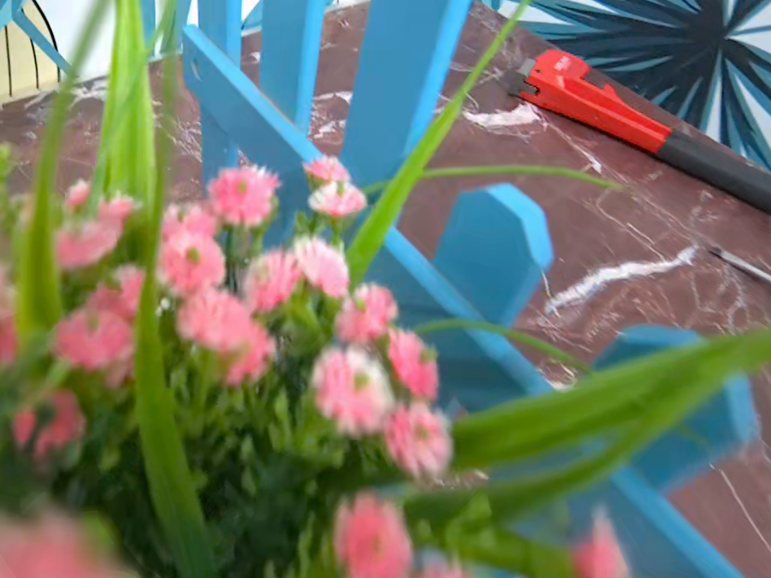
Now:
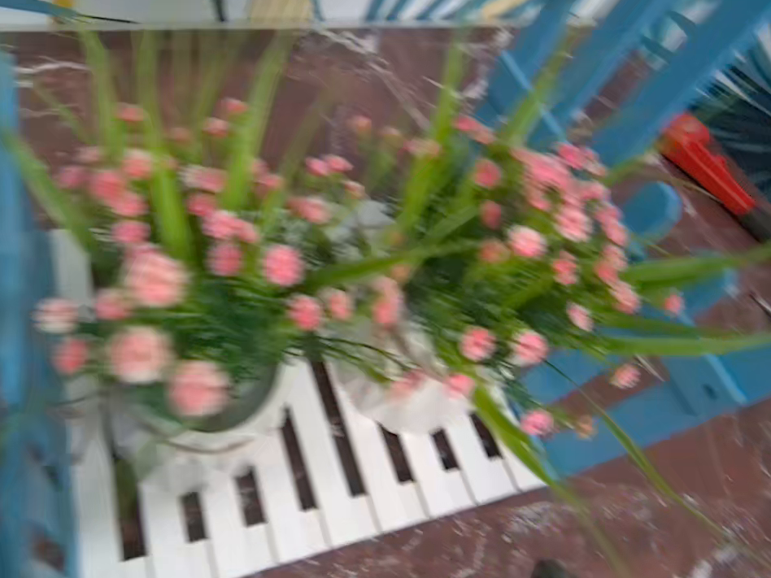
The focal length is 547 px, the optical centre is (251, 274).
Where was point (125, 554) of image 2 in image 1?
out of view
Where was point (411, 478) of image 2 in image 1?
out of view
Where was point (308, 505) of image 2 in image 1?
out of view
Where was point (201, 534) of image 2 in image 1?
out of view
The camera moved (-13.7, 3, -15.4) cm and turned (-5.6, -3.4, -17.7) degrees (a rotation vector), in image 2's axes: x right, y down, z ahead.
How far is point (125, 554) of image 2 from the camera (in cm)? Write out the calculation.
In image 1: out of view, so can't triangulate
Estimated depth ≈ 27.2 cm
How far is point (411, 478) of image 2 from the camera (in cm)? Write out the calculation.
In image 1: out of view, so can't triangulate
Estimated depth ≈ 32.3 cm
